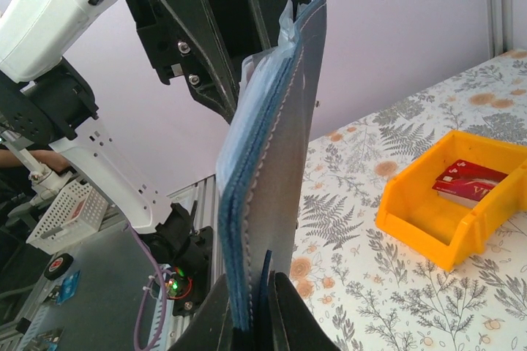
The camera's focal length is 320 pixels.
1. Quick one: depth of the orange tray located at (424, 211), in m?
Approximately 0.474 m.
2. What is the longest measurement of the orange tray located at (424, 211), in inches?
Approximately 7.2 in.
